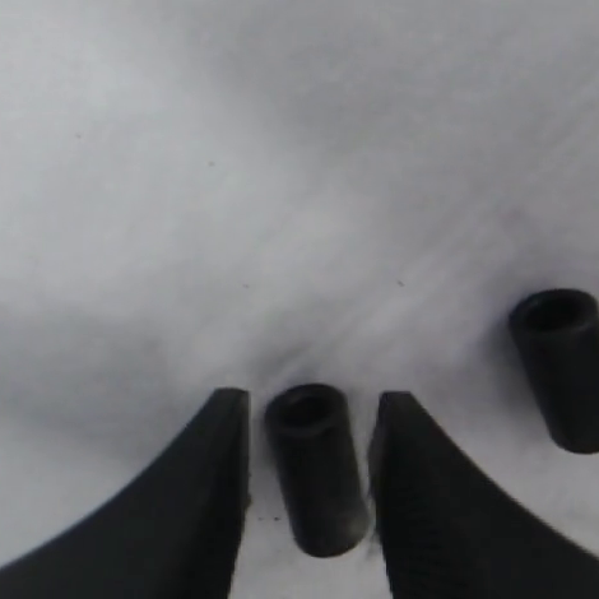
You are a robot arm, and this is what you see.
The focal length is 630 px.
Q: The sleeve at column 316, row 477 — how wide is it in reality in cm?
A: 2 cm
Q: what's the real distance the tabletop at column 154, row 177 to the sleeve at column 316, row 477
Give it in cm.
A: 7 cm
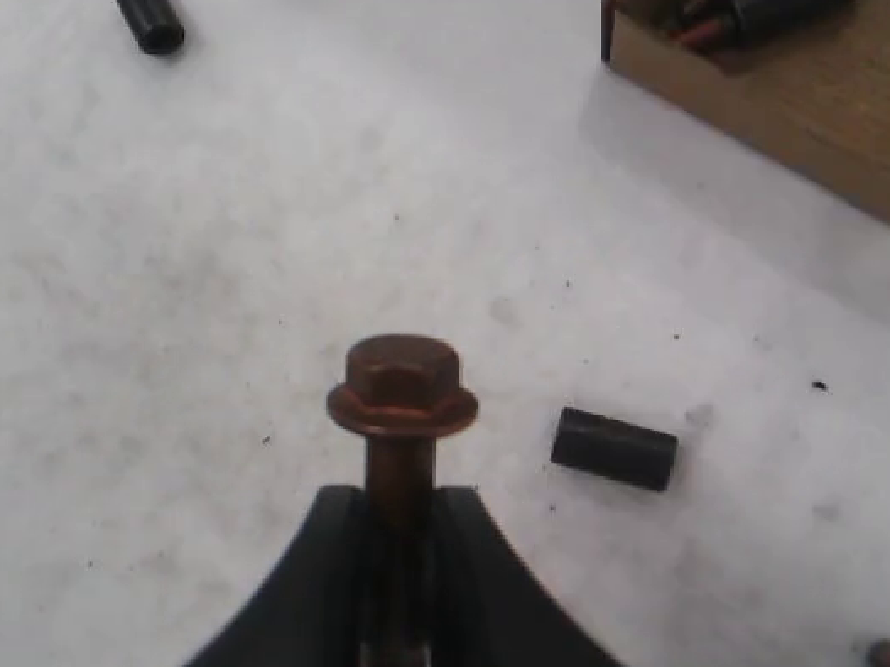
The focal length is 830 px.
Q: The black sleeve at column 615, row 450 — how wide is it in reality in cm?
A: 2 cm
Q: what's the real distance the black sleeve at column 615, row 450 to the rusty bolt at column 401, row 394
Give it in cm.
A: 15 cm
